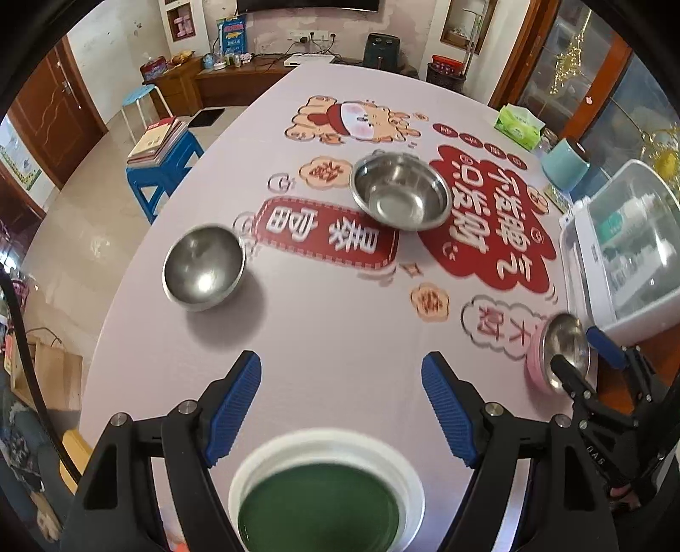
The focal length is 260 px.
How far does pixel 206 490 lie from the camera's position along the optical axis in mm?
44

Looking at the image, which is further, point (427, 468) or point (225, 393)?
point (427, 468)

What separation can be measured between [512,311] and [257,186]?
44.3 centimetres

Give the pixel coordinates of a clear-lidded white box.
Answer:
[617,254]

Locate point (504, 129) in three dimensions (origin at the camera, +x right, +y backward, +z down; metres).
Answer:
(0.451, -0.510, -0.435)

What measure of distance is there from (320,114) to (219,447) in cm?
59.1

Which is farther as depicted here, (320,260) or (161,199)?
(161,199)

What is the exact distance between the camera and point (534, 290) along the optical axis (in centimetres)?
34.6

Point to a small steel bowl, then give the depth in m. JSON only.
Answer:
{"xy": [205, 266], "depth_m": 0.301}

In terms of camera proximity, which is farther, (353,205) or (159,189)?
(159,189)

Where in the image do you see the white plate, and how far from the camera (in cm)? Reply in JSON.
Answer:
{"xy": [404, 465], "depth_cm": 23.5}

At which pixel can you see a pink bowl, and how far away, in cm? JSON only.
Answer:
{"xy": [532, 364], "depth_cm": 26.5}

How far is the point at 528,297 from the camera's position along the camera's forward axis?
13.42 inches

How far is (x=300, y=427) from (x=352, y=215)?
292mm

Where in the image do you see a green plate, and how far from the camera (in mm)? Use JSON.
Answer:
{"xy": [318, 510], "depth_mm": 201}

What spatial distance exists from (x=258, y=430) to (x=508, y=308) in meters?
0.38

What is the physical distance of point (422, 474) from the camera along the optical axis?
9.69 inches

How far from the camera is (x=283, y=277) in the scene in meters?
0.33

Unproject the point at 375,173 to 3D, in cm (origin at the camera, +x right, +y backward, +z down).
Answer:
(5.7, -37.0, -17.6)

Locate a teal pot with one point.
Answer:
(565, 164)

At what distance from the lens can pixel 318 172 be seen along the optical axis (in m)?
0.40

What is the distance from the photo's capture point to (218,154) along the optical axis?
0.42m

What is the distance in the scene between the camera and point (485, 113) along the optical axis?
0.56m
